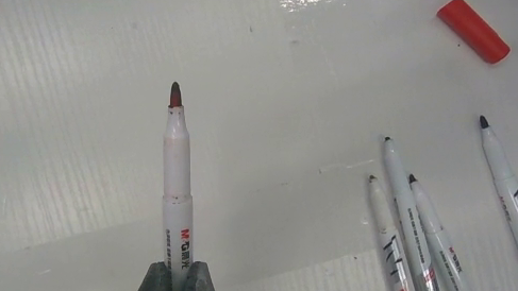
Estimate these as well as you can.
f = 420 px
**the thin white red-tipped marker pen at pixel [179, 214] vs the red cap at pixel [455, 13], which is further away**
red cap

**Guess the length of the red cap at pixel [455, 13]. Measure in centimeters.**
4.1

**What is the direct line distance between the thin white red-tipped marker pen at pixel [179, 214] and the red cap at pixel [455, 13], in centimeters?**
18.9

